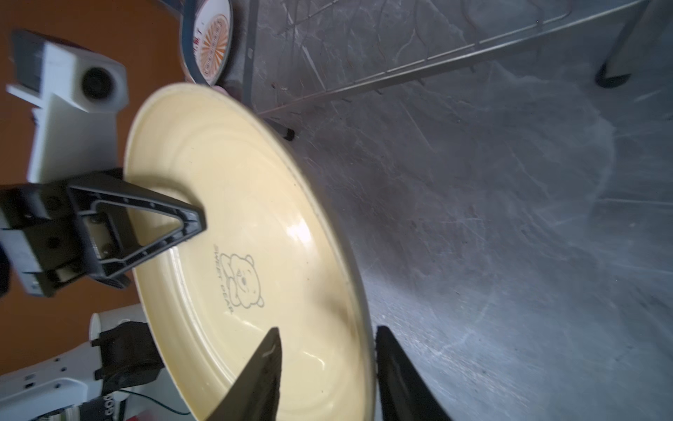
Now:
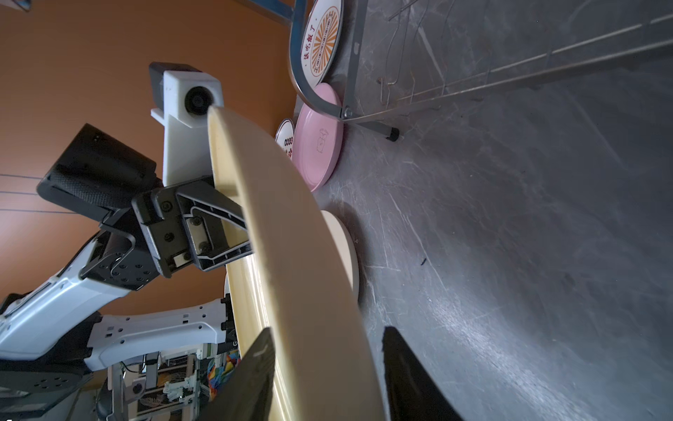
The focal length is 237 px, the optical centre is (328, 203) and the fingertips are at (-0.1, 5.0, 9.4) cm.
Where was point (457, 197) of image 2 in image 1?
[344, 181]
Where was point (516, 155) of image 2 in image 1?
[377, 146]
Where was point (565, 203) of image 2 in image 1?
[406, 174]
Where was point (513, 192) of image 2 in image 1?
[378, 172]
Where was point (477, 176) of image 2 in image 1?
[355, 163]
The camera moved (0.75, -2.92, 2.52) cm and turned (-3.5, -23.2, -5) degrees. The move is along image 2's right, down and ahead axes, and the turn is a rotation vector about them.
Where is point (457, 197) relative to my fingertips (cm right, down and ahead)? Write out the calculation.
In image 1: (344, 181)
Lens distortion: small
With the camera's turn undone = (344, 181) rotated by (3.5, 23.2, 5) degrees = (453, 169)
Parallax in y = 169 - 197 = -28 px
Pixels from centre = 169 - 203 = -34 px
Depth = (focal length × move down - pixels from centre × move ahead) / parallax = (237 × (-2.92) - (-34) × 2.52) / (-28) = (-692.04 - (-85.68)) / (-28) = -606.36 / (-28) = 21.7 cm
Right of the camera ≈ 12.0 cm
Down from the camera ≈ -0.5 cm
Offset = (right, down, depth) - fingertips = (12.0, -0.5, 21.7) - (-0.1, 5.0, 9.4) = (12.1, -5.5, 12.3) cm
Between the fingers? no
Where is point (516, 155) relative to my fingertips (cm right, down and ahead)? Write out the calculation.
In image 1: (377, 146)
Lens distortion: small, but non-square pixels can throw off triangulation
Depth ≈ 18.7 cm
Right of the camera ≈ 14.9 cm
Down from the camera ≈ -3.5 cm
Offset = (right, down, depth) - fingertips = (14.9, -3.5, 18.7) - (-0.1, 5.0, 9.4) = (15.0, -8.5, 9.3) cm
Between the fingers? no
